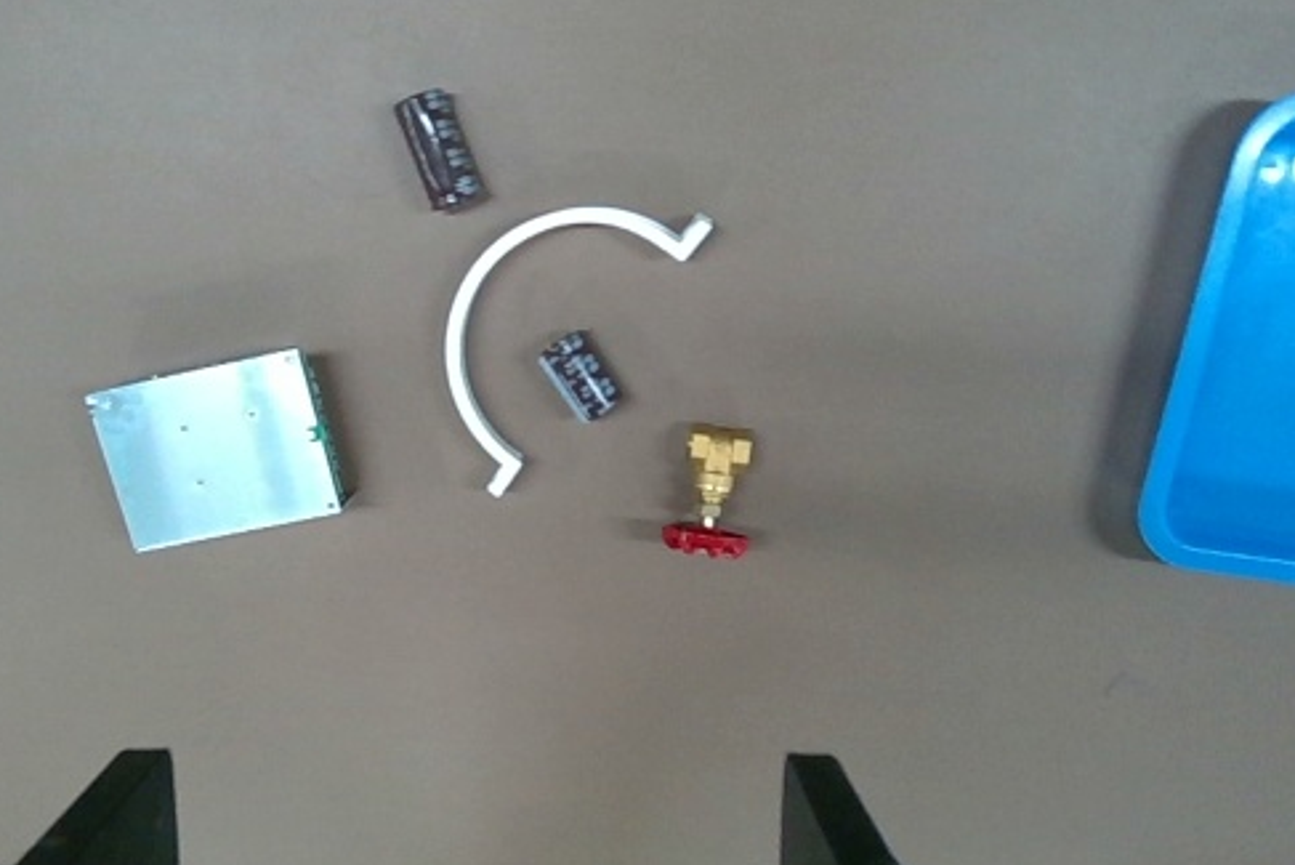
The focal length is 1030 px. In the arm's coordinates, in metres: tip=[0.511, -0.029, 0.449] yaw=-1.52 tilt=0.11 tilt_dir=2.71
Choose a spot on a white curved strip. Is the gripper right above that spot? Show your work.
White curved strip: pixel (583, 216)
Where the gripper would land: (564, 389)
Gap right in the image ≈ 0.011 m
Gap up in the image ≈ 0.096 m
Image right, in the arm's axes = (cos(yaw), sin(yaw)) = (cos(-1.52), sin(-1.52)) = (0.051, -0.999)
Image up, in the arm's axes = (-sin(yaw), cos(yaw)) = (0.999, 0.051)
Move = gap right × image right + gap up × image up = 0.011 × (0.051, -0.999) + 0.096 × (0.999, 0.051) = (0.096, -0.006) m
New position = tip + move = (0.511, -0.029) + (0.096, -0.006) = (0.607, -0.035) m
Distance to move = √(0.096² + (-0.006)²) = 0.096 m
Lined up (within 0.02 m)? 0.096 ≥ 0.02, so no
